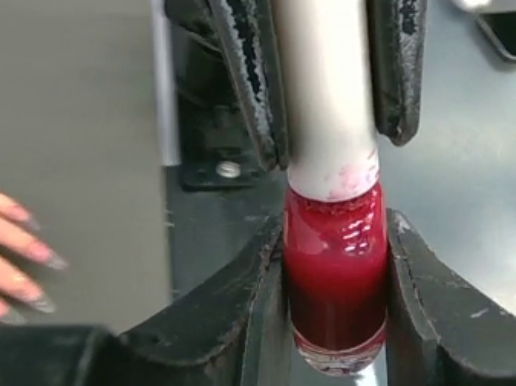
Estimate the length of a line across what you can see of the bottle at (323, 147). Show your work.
Physical span: about 1.4 cm
Opposite edges: (290, 150), (376, 144)
Apparent span = sqrt((376 - 290)^2 + (150 - 144)^2) = 86 px
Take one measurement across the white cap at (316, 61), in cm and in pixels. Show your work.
Physical span: about 1.3 cm
Opposite edges: (283, 64), (368, 57)
Apparent span = sqrt((368 - 283)^2 + (64 - 57)^2) = 85 px
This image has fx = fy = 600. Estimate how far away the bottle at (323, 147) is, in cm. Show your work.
Depth = focal length * physical span / apparent span = 600 * 1.4 / 86 = 9.8 cm
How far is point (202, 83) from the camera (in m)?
0.460
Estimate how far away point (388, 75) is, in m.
0.094
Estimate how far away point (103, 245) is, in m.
0.397
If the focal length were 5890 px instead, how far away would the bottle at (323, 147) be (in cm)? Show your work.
Depth = focal length * physical span / apparent span = 5890 * 1.4 / 86 = 95.9 cm
